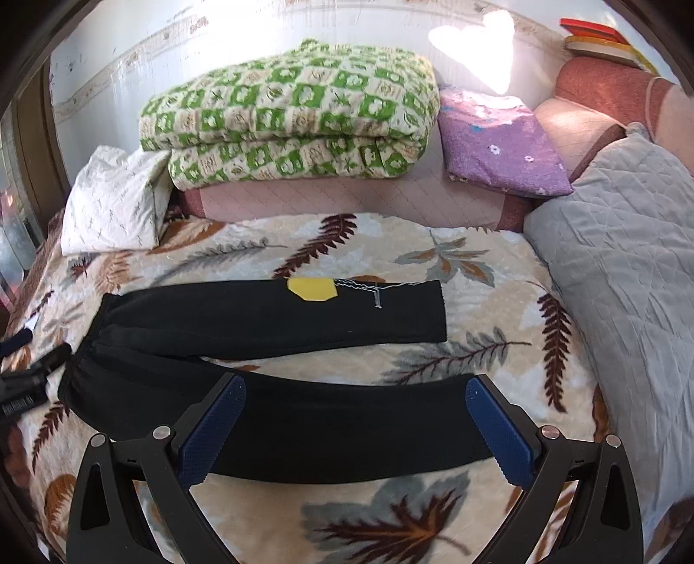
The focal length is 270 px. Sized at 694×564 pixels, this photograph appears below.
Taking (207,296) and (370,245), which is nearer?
(207,296)

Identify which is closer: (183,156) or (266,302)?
(266,302)

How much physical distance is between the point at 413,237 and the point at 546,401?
0.335 metres

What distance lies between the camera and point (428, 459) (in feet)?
0.667

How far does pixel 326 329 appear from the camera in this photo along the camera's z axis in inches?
12.23

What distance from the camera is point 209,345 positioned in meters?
0.278

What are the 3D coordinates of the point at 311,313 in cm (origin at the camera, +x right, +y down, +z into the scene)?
(-5.3, 1.8, 32.5)

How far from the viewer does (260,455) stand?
0.204 metres

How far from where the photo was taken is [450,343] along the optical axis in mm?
302

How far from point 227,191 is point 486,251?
1.683ft

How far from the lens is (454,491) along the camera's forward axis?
187 millimetres

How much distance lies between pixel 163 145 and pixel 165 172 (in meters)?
0.161

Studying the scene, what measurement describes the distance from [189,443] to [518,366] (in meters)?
0.333

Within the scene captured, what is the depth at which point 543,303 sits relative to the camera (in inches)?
13.51

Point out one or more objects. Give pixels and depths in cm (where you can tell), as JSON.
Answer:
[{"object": "yellow tag", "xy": [311, 289], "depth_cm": 35.4}, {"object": "grey quilted cushion", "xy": [620, 242]}, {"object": "pants", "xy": [269, 316], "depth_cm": 31.9}, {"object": "purple cushion", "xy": [498, 143], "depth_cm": 39.1}]

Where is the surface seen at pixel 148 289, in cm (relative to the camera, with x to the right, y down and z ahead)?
(-33.9, -1.5, 34.4)

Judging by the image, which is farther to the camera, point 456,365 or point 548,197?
point 548,197

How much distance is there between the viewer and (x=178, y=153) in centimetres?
37.6
